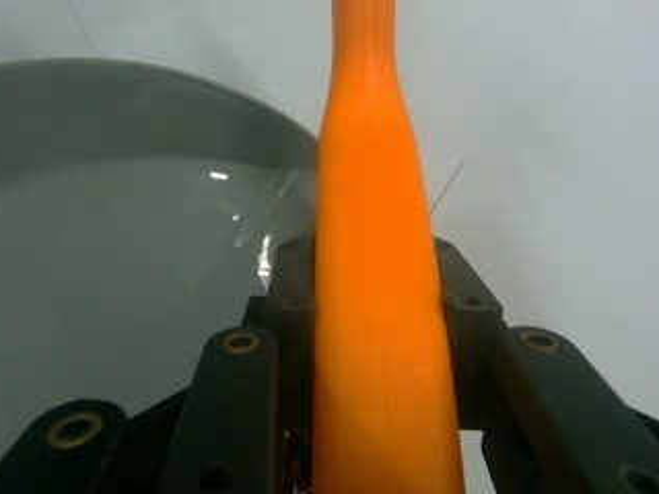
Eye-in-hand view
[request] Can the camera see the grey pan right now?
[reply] Yes
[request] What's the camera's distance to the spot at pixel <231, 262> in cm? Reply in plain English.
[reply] From the viewpoint of this photo, the spot at pixel <231, 262> is 15.6 centimeters away.
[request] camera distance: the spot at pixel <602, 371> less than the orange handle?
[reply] No
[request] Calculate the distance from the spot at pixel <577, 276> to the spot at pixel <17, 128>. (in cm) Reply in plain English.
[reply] The estimated distance from the spot at pixel <17, 128> to the spot at pixel <577, 276> is 22.4 centimeters.
